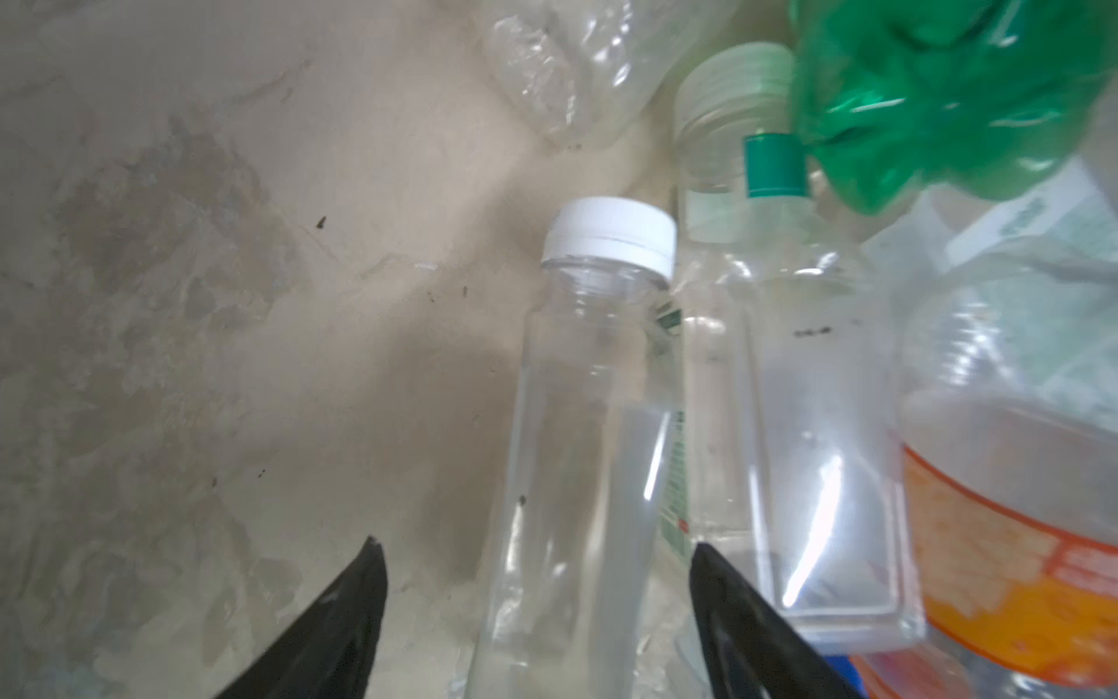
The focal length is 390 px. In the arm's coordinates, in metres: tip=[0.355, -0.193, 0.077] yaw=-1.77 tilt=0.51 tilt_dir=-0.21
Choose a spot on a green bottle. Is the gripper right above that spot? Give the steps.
Green bottle: pixel (944, 92)
Spot straight below the gripper: (533, 481)
Error right in the picture ≈ 0.088 m
Error up in the picture ≈ 0.099 m
Picture right, in the arm's axes = (cos(yaw), sin(yaw)) = (cos(-1.77), sin(-1.77)) = (-0.198, -0.980)
Picture up, in the arm's axes = (-sin(yaw), cos(yaw)) = (0.980, -0.198)
Move = error right × picture right + error up × picture up = 0.088 × (-0.198, -0.980) + 0.099 × (0.980, -0.198) = (0.080, -0.106) m
Goal = tip + move = (0.355, -0.193) + (0.080, -0.106) = (0.435, -0.299) m
Distance to move = √(0.080² + (-0.106)²) = 0.133 m
Lined up (within 0.02 m)? 0.133 ≥ 0.02, so no
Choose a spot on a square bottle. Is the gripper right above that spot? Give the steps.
Square bottle: pixel (804, 394)
Spot straight below the gripper: (533, 481)
Error right in the picture ≈ 0.069 m
Error up in the picture ≈ 0.036 m
Picture right, in the arm's axes = (cos(yaw), sin(yaw)) = (cos(-1.77), sin(-1.77)) = (-0.198, -0.980)
Picture up, in the arm's axes = (-sin(yaw), cos(yaw)) = (0.980, -0.198)
Move = error right × picture right + error up × picture up = 0.069 × (-0.198, -0.980) + 0.036 × (0.980, -0.198) = (0.022, -0.075) m
Goal = tip + move = (0.355, -0.193) + (0.022, -0.075) = (0.377, -0.268) m
Distance to move = √(0.022² + (-0.075)²) = 0.078 m
Lined up (within 0.02 m)? 0.078 ≥ 0.02, so no
